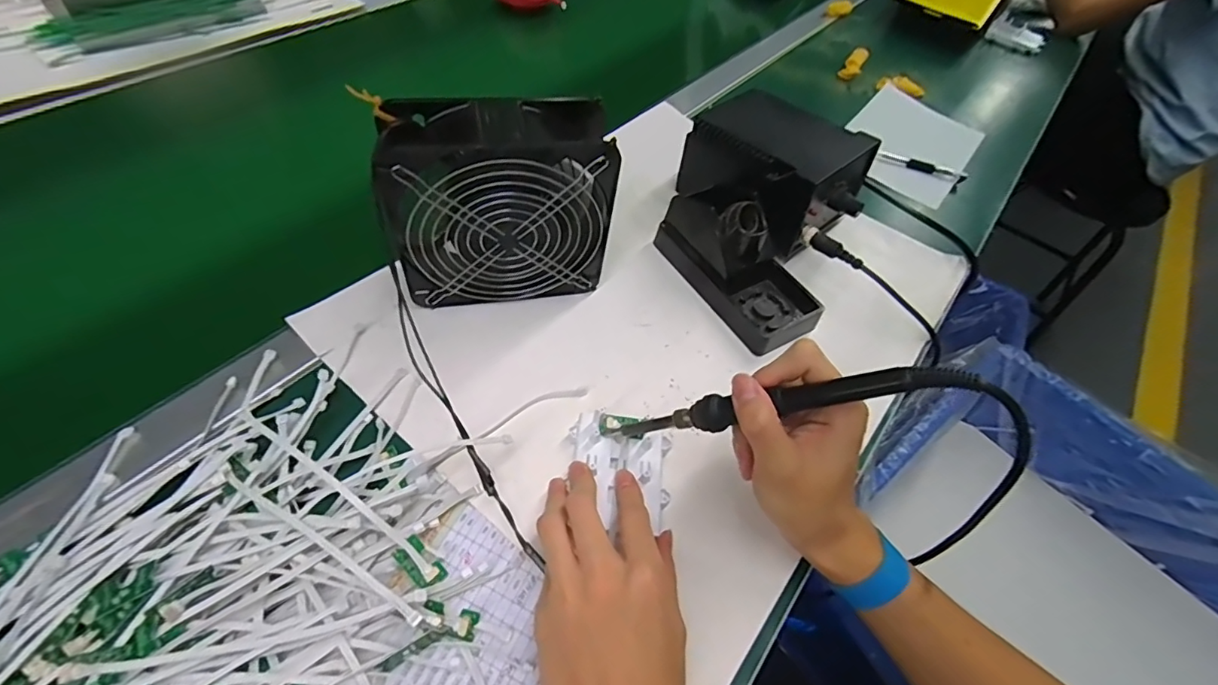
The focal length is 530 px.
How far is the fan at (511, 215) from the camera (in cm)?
39.9
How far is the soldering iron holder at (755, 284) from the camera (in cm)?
45.8
